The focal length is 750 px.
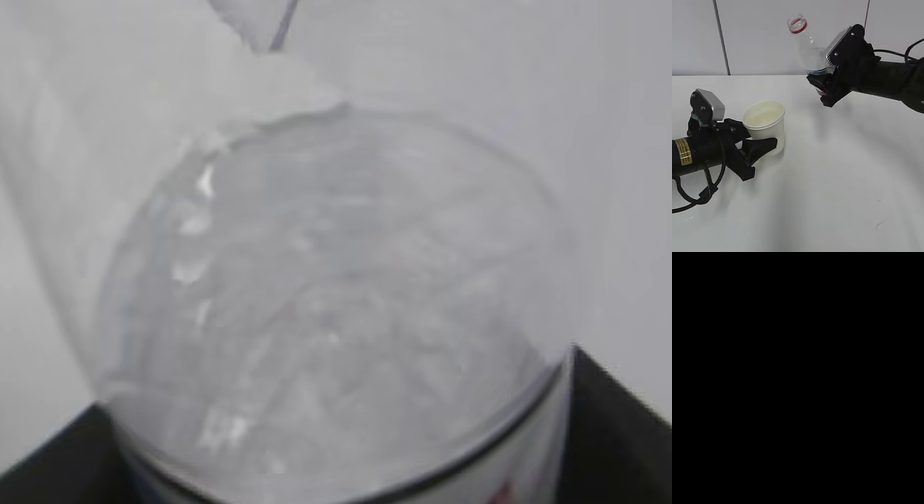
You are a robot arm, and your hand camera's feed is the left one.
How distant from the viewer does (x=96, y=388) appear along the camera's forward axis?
0.886 feet

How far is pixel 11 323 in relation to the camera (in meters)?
0.28

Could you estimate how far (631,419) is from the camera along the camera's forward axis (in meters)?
0.09

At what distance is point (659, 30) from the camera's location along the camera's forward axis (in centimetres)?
30.9

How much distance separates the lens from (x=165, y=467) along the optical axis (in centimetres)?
9.8

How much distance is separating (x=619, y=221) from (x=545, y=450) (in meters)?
0.26

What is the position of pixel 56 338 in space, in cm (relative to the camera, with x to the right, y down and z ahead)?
(-10.3, 3.2, 28.4)

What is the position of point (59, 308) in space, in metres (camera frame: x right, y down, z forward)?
(-0.104, 0.022, 0.291)

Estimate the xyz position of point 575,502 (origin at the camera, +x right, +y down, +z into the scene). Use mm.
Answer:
(29, 30, 92)

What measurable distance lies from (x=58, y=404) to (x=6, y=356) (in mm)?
27

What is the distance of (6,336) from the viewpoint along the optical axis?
278 millimetres

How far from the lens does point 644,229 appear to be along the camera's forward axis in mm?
334

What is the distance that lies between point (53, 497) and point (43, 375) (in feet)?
0.69

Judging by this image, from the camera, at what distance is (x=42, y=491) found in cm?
7.9

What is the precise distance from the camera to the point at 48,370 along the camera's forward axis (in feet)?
0.90

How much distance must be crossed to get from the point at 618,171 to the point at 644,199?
1.7 cm
